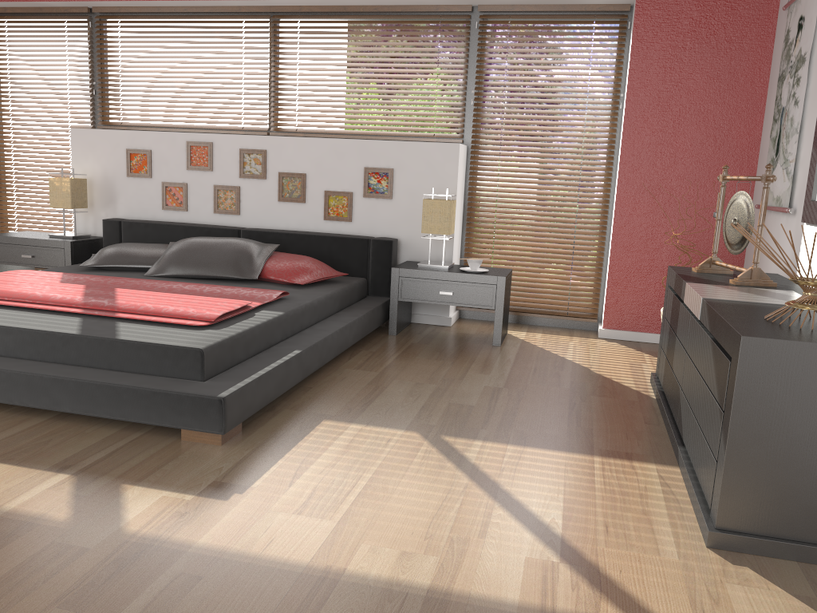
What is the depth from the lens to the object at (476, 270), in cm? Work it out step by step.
Opposite edges: (460, 268), (488, 270)
Actual size across the line of sight ~ 17.7 cm
Apparent size = sqrt((488 - 460)**2 + (270 - 268)**2) = 28 px
Focal length ~ 710 px
Depth = focal length * actual size / apparent size = 710 * 17.7 / 28 = 448.8 cm
